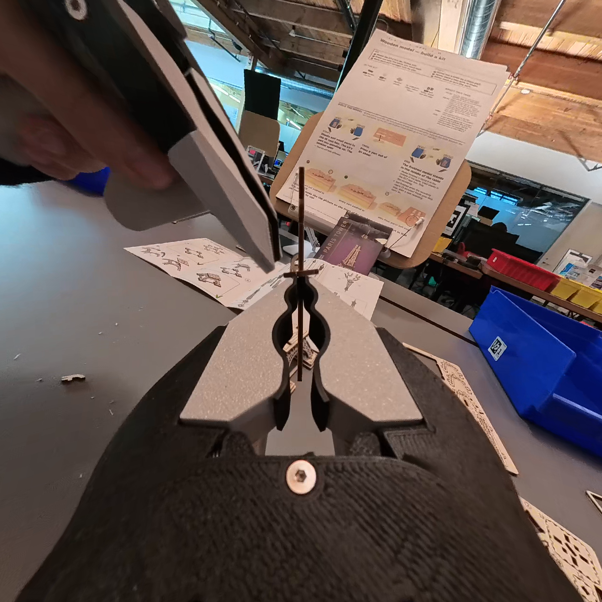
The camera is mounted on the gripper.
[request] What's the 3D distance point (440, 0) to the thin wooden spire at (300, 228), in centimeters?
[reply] Roughly 433.2 cm
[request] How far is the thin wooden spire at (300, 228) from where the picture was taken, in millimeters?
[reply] Roughly 135 mm
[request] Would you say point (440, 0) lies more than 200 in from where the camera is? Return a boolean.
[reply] False
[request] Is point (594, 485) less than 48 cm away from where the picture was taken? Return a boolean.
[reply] True
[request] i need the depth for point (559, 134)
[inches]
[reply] Roughly 195.3 in
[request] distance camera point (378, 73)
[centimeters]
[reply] Roughly 52.2 cm
